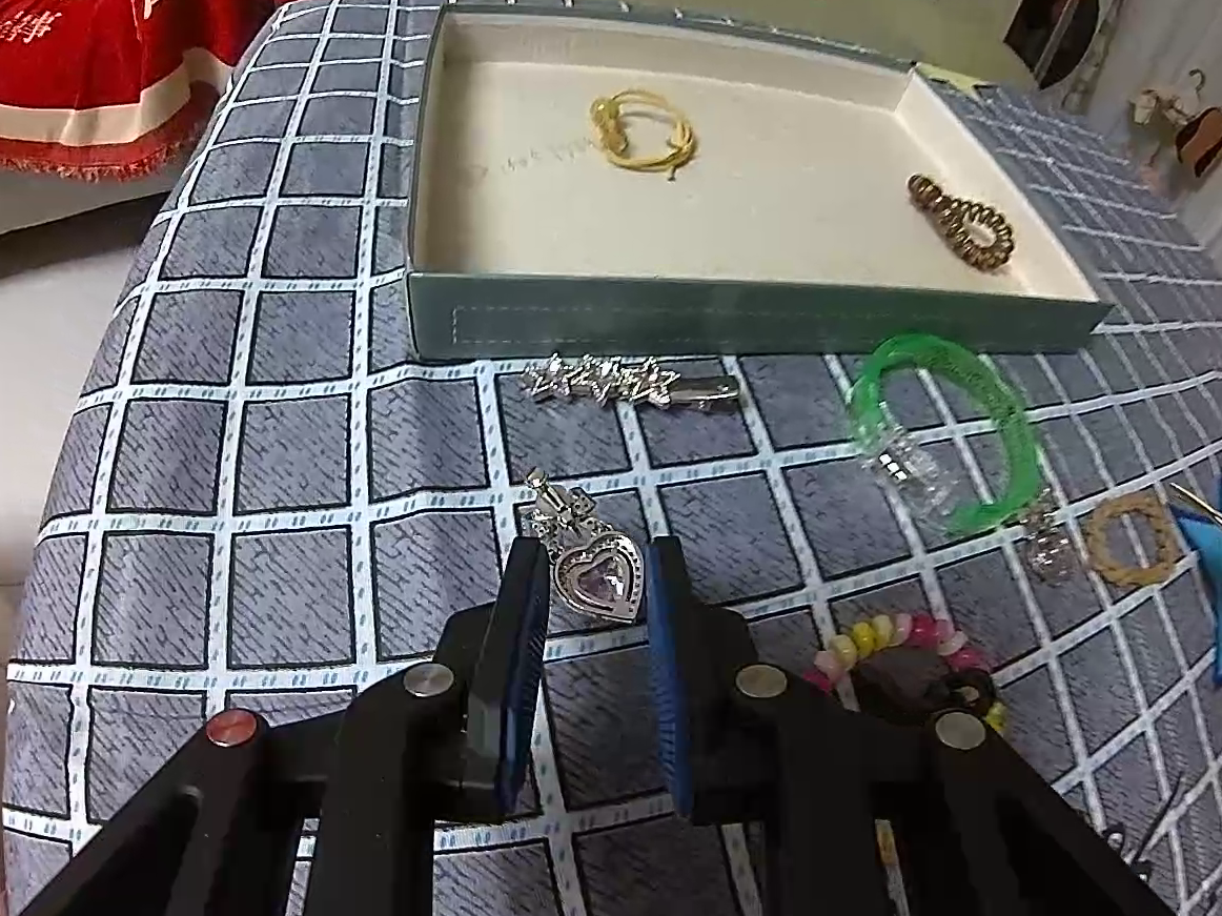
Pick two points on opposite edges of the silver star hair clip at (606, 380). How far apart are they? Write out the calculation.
True size ~ 6.5 cm
Edges: (522, 375), (737, 388)
Size in pixels = sqrt((737 - 522)**2 + (388 - 375)**2) = 215 px
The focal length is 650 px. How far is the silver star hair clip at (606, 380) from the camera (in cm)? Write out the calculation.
Distance from the camera = focal length * true size / size in pixels = 650 * 6.5 / 215 = 19.7 cm
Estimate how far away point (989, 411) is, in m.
0.21
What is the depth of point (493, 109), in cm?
27.7
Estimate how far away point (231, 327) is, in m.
0.18
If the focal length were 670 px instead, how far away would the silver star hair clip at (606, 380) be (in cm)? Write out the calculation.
Distance from the camera = focal length * true size / size in pixels = 670 * 6.5 / 215 = 20.3 cm
